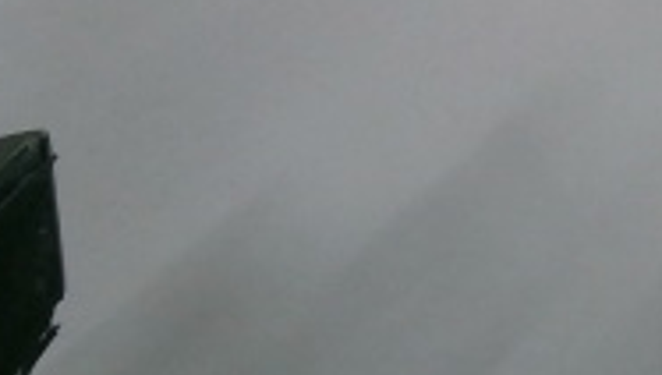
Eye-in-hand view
Where along the depth axis is the point at (86, 263), counting from the camera? Answer in centimeters.
Answer: about 13.5 cm
What's the depth of the point at (161, 19) in this frame? Answer in centimeters.
Answer: about 15.1 cm
Is the point at (355, 132) less than 10 cm away from where the picture was taken? Write 1 for yes and 0 for no.
Answer: 0
From this vantage point, how far off is the point at (561, 153)? Answer in centimeters.
Answer: about 14.1 cm
Estimate the camera's range to the point at (405, 228). Answer in centimeters.
Answer: about 13.7 cm
